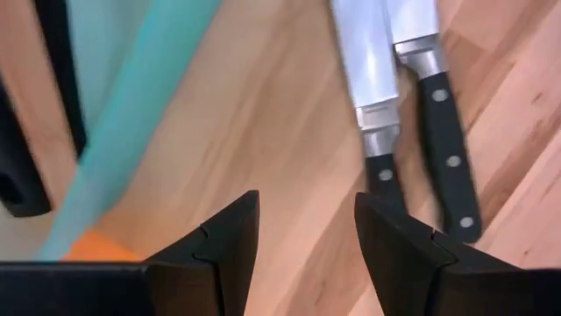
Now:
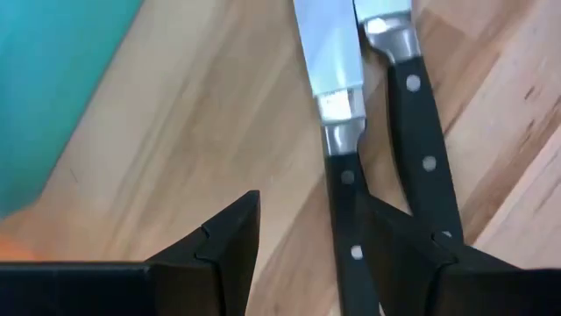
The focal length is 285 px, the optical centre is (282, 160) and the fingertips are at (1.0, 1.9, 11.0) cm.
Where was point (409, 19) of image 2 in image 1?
[435, 39]
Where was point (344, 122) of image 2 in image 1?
[380, 129]
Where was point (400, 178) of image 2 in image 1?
[428, 172]
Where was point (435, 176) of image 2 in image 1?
[456, 171]
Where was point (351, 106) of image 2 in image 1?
[386, 115]
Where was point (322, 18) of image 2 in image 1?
[362, 43]
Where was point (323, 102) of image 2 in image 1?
[361, 113]
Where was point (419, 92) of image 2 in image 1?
[443, 102]
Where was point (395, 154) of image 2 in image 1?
[423, 154]
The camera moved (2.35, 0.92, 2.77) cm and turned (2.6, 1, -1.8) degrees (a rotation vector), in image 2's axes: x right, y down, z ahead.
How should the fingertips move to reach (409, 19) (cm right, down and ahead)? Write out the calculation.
Same point in image 1: (435, 39)
Lens distortion: small
Corrected for the turn = (435, 39) rotated by (-2.6, -1, 1.8) degrees = (429, 60)
Disparity in y = 60 - 19 = 41 px
Pixels from centre = 60 - 160 = -100 px
Depth = (focal length * move down - pixels from centre * move ahead) / disparity = (285 * 0.92 - (-100) * 2.77) / 41 = (262.2 - (-277)) / 41 = 539.2 / 41 = 13.2 cm
Right of the camera = (x - centre x) * depth / focal length = (409 - 282) * 13.2 / 285 = 5.9 cm
Down from the camera = (y - centre y) * depth / focal length = (19 - 160) * 13.2 / 285 = -6.5 cm
Offset = (right, down, depth) - fingertips = (5.9, -6.5, 13.2) - (1.0, 1.9, 11.0) = (4.9, -8.4, 2.2) cm
Would closing now pinch that exact spot? no
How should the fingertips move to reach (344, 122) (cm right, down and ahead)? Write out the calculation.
Same point in image 1: (380, 129)
Lens distortion: small
Corrected for the turn = (380, 129) rotated by (-2.6, -1, 1.8) degrees = (375, 145)
Disparity in x = 375 - 344 = 31 px
Pixels from centre = 375 - 282 = 93 px
Depth = (focal length * move right - pixels from centre * move ahead) / disparity = (285 * 2.35 - 93 * 2.77) / 31 = (669.75 - 257.61) / 31 = 412.14 / 31 = 13.3 cm
Right of the camera = (x - centre x) * depth / focal length = (344 - 282) * 13.3 / 285 = 2.9 cm
Down from the camera = (y - centre y) * depth / focal length = (122 - 160) * 13.3 / 285 = -1.8 cm
Offset = (right, down, depth) - fingertips = (2.9, -1.8, 13.3) - (1.0, 1.9, 11.0) = (1.9, -3.7, 2.3) cm
Would closing now pinch that exact spot? no
